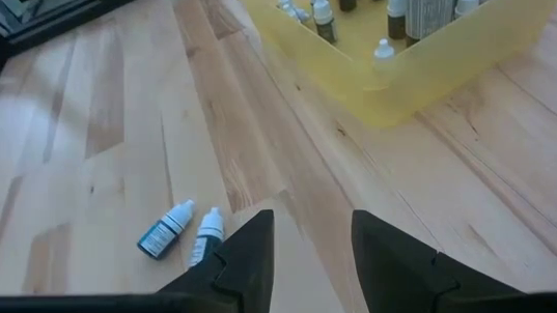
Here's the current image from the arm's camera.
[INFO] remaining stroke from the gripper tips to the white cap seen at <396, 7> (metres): 0.230
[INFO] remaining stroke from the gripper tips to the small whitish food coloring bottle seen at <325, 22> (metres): 0.258
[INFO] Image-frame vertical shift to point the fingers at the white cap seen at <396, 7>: up
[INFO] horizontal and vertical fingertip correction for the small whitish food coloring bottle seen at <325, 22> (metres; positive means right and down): +0.031, -0.070
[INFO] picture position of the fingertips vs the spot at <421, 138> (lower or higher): lower
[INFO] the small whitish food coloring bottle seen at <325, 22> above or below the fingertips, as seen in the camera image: above
